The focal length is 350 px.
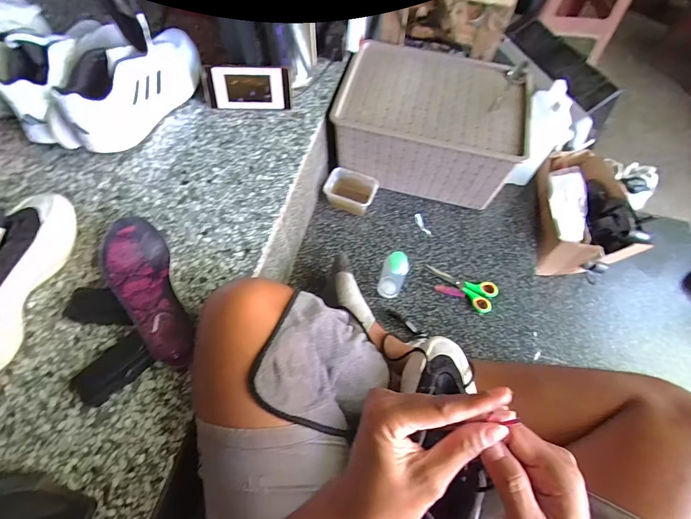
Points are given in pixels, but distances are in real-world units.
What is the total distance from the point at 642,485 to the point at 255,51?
0.898 meters

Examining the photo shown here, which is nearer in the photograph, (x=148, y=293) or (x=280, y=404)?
(x=280, y=404)

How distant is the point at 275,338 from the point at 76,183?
484 mm

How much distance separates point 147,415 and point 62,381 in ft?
0.410

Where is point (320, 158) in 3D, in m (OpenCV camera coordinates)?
(-0.054, -0.214, 0.750)

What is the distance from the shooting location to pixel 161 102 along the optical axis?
664 millimetres

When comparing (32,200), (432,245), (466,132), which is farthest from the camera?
(432,245)

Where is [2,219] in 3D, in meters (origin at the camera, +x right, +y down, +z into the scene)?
(-0.457, -0.054, 0.469)

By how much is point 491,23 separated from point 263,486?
0.915 m

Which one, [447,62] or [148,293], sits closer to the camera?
[148,293]

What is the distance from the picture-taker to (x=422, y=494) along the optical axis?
23.5 cm

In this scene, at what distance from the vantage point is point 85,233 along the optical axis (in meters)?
0.557

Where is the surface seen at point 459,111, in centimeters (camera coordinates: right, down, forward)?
(23.7, -30.6, 73.0)

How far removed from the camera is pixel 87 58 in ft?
1.925

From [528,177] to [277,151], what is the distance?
0.590 m

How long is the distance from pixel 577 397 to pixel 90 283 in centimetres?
70.1

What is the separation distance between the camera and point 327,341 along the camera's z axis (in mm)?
453

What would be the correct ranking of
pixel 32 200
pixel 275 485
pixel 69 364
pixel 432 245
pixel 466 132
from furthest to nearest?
pixel 432 245 → pixel 466 132 → pixel 32 200 → pixel 69 364 → pixel 275 485

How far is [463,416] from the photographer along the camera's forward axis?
0.234m

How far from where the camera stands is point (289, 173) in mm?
629

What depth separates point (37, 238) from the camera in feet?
1.692

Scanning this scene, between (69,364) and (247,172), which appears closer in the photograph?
(69,364)

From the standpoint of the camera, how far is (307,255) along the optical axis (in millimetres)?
751
